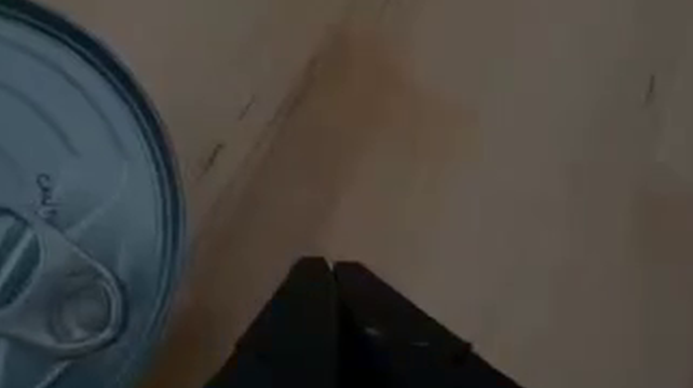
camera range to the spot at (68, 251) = 4.4 in
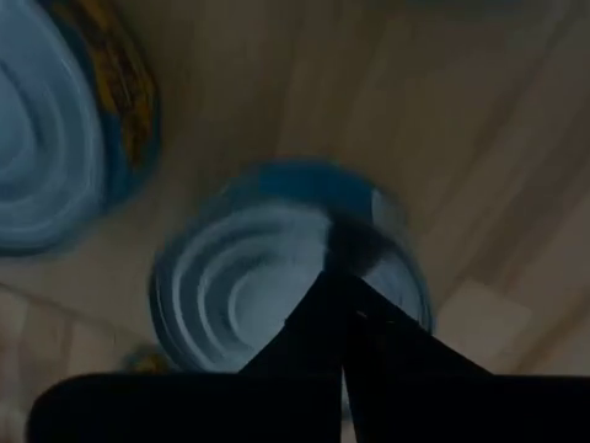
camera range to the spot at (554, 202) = 6.3 in
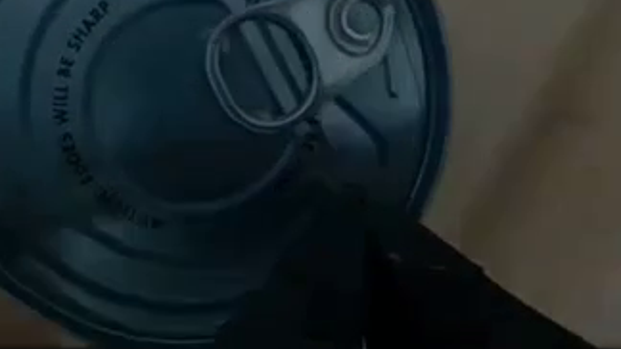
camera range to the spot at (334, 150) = 4.7 in
